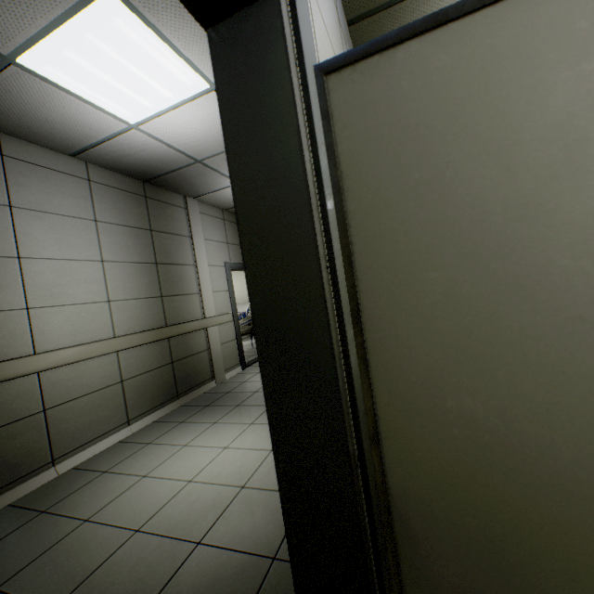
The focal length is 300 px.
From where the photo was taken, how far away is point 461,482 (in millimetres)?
739

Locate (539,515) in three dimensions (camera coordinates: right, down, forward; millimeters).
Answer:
(560, 504, 685)

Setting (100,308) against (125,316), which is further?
(125,316)

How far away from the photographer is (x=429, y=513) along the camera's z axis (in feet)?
2.53

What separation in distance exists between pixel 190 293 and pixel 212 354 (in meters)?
1.11

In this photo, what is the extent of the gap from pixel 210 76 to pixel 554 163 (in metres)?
2.76

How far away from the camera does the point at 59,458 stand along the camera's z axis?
288 centimetres

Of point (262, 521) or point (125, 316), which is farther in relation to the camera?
point (125, 316)

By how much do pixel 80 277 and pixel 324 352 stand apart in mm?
3610

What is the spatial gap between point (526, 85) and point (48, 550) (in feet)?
10.5

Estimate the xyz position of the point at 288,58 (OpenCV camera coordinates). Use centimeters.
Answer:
(-2, -54, 67)

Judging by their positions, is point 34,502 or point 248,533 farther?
point 34,502

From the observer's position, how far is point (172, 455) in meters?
2.89

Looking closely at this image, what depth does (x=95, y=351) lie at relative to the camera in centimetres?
329

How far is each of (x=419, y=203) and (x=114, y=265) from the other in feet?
12.9

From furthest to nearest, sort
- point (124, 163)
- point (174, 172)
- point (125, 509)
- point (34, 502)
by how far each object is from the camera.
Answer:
point (174, 172)
point (124, 163)
point (34, 502)
point (125, 509)

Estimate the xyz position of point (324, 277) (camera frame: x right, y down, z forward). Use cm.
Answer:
(6, -5, 69)

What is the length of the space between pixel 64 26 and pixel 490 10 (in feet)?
8.32

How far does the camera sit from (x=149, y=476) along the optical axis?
2.57m

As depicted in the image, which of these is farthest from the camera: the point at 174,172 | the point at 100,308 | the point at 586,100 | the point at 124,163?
the point at 174,172

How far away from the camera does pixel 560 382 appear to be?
2.15 feet

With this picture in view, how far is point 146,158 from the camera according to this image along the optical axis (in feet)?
12.0

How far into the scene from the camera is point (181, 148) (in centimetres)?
354
